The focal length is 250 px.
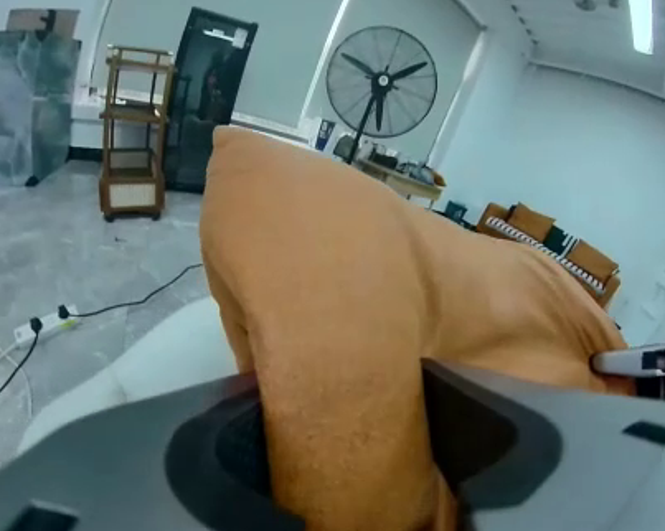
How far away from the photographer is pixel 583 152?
197.3 centimetres

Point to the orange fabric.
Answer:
(342, 393)

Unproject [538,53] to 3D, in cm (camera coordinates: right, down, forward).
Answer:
(284.8, -294.9, 205.8)

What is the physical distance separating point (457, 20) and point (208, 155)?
10.103 ft

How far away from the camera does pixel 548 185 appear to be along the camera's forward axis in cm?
239.8

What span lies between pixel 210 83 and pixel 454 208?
327.5cm

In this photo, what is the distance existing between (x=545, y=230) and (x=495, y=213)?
66.6cm

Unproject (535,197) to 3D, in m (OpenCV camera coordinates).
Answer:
(2.642, -0.857, 2.558)

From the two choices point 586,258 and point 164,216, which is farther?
point 586,258

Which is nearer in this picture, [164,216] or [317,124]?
[164,216]

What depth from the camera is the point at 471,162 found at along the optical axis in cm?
296.8

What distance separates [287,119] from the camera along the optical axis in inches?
79.49

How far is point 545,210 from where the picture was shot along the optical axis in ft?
8.118

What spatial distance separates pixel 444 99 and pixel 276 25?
2118 millimetres

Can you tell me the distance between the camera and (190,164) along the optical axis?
136.4 centimetres

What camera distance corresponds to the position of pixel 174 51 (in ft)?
4.280

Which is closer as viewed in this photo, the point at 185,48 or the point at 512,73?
the point at 185,48

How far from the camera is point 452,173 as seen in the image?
297.6 cm
